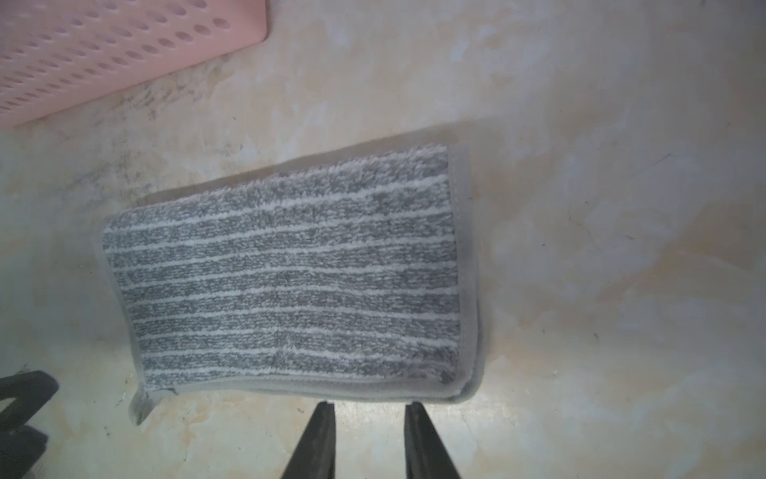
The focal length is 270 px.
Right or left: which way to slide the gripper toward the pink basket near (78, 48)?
left

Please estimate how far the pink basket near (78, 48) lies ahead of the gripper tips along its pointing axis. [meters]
0.139

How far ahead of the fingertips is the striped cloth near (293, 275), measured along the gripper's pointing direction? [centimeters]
7.0

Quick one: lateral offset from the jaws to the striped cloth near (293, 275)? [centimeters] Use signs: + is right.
-5.1

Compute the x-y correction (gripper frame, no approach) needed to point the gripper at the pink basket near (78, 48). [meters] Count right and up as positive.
(-0.191, 0.117)

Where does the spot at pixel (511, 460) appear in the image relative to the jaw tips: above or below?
below

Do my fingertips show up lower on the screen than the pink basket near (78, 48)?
yes

